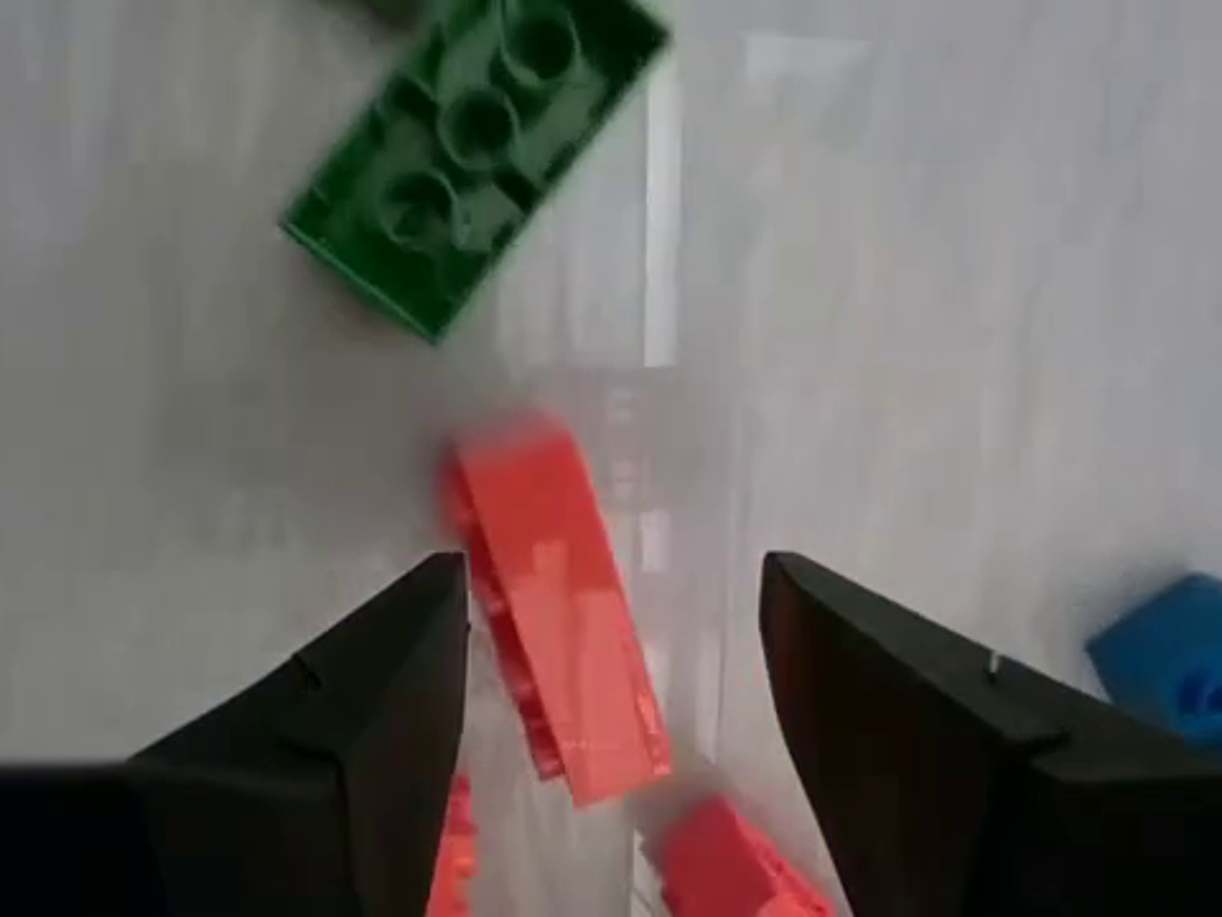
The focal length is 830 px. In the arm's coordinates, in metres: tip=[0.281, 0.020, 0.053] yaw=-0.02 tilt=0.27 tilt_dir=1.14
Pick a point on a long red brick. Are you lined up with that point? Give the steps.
Long red brick: at (556, 604)
Where the gripper would land: (574, 547)
Offset right in the picture ≈ -0.004 m
Offset up in the picture ≈ -0.010 m
Picture right, in the arm's axes = (cos(yaw), sin(yaw)) = (cos(-0.02), sin(-0.02)) = (1.000, -0.020)
Picture up, in the arm's axes = (-sin(yaw), cos(yaw)) = (0.020, 1.000)
Move = offset right × picture right + offset up × picture up = -0.004 × (1.000, -0.020) + (-0.010) × (0.020, 1.000) = (-0.004, -0.010) m
New position = tip + move = (0.281, 0.020) + (-0.004, -0.010) = (0.277, 0.010) m
Distance to move = √((-0.004)² + (-0.010)²) = 0.011 m
Lined up (within 0.02 m)? 0.011 < 0.02, so yes
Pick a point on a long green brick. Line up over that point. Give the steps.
Long green brick: at (474, 149)
Where the gripper would land: (574, 547)
Offset right in the picture ≈ -0.016 m
Offset up in the picture ≈ 0.067 m
Picture right, in the arm's axes = (cos(yaw), sin(yaw)) = (cos(-0.02), sin(-0.02)) = (1.000, -0.020)
Picture up, in the arm's axes = (-sin(yaw), cos(yaw)) = (0.020, 1.000)
Move = offset right × picture right + offset up × picture up = -0.016 × (1.000, -0.020) + 0.067 × (0.020, 1.000) = (-0.015, 0.067) m
New position = tip + move = (0.281, 0.020) + (-0.015, 0.067) = (0.266, 0.087) m
Distance to move = √((-0.015)² + 0.067²) = 0.069 m
Lined up to begin with (within 0.02 m)? 0.069 ≥ 0.02, so no
